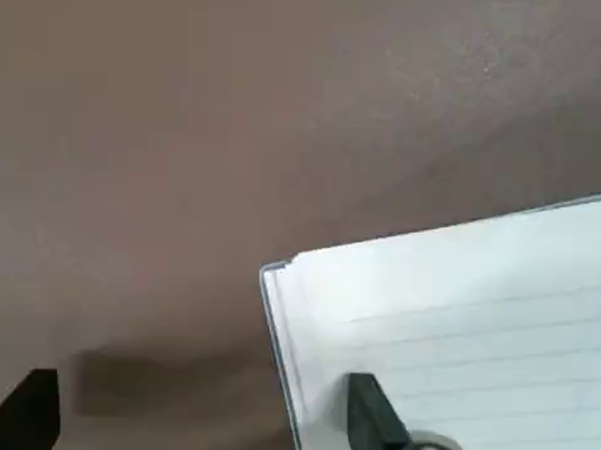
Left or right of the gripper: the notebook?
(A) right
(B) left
A
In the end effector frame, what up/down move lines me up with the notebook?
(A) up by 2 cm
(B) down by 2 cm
A
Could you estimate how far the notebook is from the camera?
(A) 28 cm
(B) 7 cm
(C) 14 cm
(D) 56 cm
C
